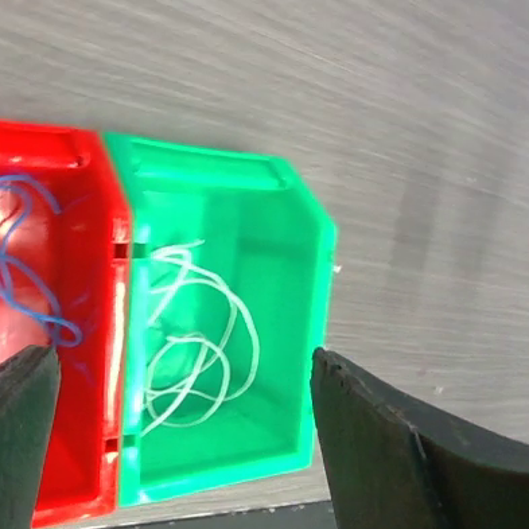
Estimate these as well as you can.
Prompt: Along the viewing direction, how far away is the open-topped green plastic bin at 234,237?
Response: 35 centimetres

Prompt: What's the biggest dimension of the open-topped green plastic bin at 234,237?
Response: 18 centimetres

